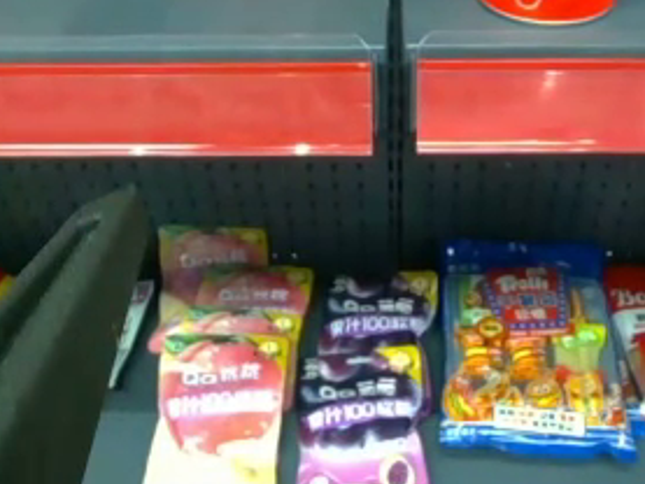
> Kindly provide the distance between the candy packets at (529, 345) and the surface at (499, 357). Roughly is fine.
0.03 metres
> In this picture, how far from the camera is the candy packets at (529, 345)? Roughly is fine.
0.67 metres
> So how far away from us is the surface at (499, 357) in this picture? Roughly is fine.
0.66 metres
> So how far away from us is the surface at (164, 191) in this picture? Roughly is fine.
0.76 metres
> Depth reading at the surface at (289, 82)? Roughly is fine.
0.33 metres
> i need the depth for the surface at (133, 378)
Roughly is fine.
0.72 metres
